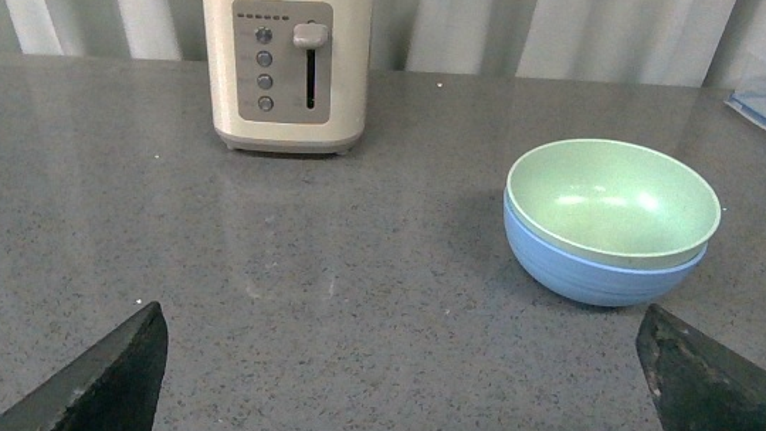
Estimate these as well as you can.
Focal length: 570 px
How far do I need to slide sideways to line up with the green bowl @ <614, 203>? I'd say 20.1 centimeters right.
How far apart sideways are the gripper tips and the blue bowl @ <576, 278>, and in what direction? Something like 13.6 centimeters right.
Would the blue bowl @ <576, 278> remain out ahead of the end effector after it moves 38 centimeters forward? Yes or no? no
Forward distance along the approach axis, fingertips to the green bowl @ <614, 203>? The green bowl @ <614, 203> is 30.1 centimeters ahead.
